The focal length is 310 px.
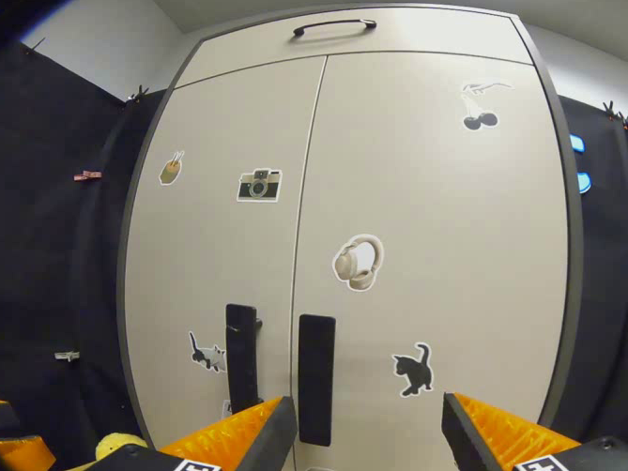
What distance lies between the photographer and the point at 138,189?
341 mm

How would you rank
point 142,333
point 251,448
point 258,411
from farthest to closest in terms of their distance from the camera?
point 142,333, point 258,411, point 251,448

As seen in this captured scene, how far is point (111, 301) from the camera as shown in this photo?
529 millimetres

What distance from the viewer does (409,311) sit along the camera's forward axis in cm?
22.6

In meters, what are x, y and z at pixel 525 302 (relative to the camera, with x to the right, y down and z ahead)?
(0.170, 0.059, 0.194)

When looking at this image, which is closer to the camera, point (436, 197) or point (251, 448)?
point (251, 448)

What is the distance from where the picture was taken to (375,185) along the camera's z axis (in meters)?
0.252

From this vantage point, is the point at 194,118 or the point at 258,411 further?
the point at 194,118

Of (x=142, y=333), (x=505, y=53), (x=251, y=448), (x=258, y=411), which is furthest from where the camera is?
(x=142, y=333)

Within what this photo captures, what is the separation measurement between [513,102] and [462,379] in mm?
303

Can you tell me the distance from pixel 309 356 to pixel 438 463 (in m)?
0.186

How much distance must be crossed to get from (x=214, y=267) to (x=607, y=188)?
3.200 feet

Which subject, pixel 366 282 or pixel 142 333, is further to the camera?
pixel 142 333

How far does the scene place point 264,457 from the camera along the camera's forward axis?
85 mm

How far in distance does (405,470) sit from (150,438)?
365mm

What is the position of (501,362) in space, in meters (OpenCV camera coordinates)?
(0.153, 0.119, 0.191)

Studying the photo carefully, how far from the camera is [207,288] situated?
287 mm

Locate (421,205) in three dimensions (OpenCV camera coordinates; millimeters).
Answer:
(88, -30, 236)

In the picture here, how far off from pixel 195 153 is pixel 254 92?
0.104 meters

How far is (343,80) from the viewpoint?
282mm

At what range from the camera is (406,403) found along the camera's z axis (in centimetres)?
21.2

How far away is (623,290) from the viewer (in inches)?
18.93

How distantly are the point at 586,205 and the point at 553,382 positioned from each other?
0.701 metres
